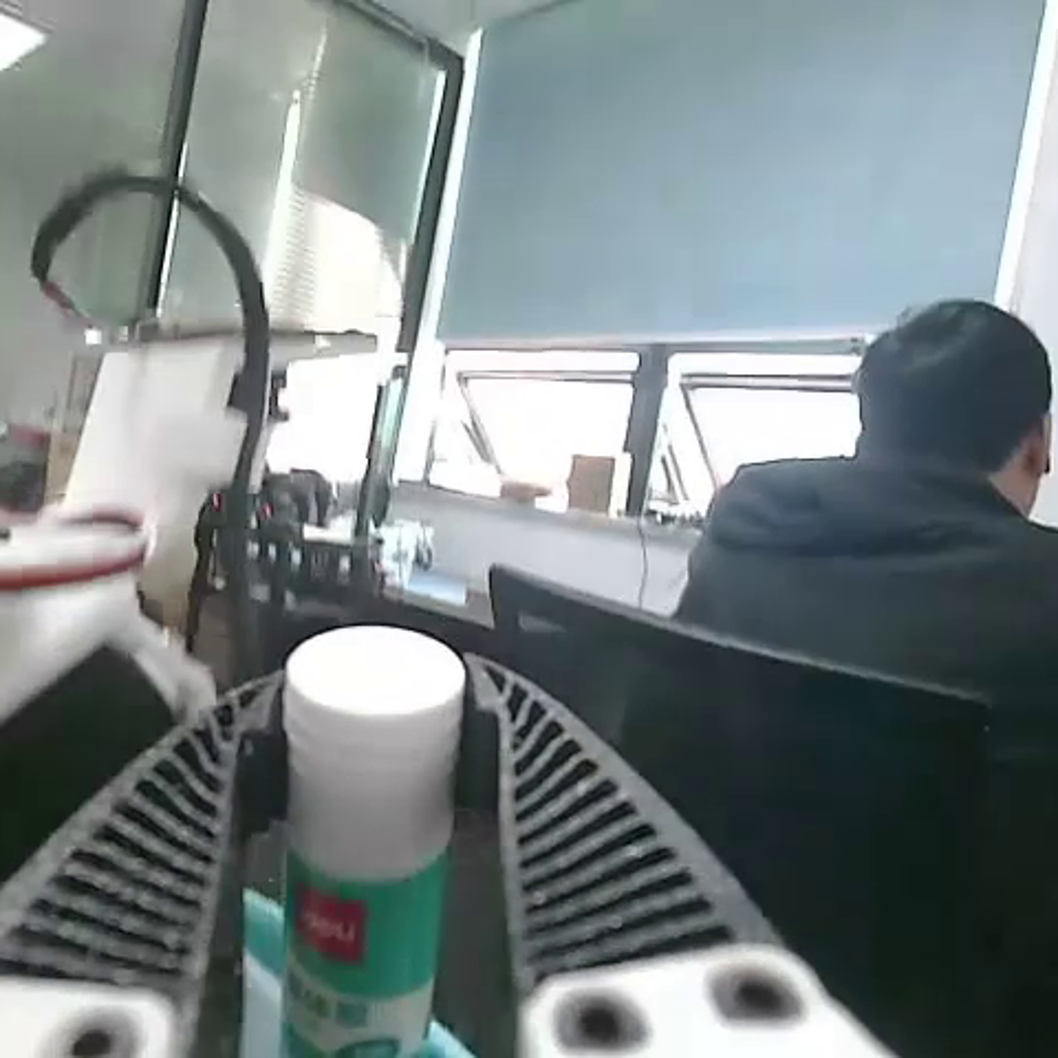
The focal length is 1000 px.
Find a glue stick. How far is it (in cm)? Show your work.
Location: (373, 695)
Edges: (288, 841), (447, 842)
Apparent size = √((447 − 288)² + (842 − 841)²) = 159 px
Physical size ≈ 2.0 cm
Depth = focal length × physical size / apparent size = 1000 × 2.0 / 159 = 12.6 cm
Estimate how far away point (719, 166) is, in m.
2.80
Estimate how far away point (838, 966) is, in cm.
70.5
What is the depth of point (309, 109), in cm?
341.4
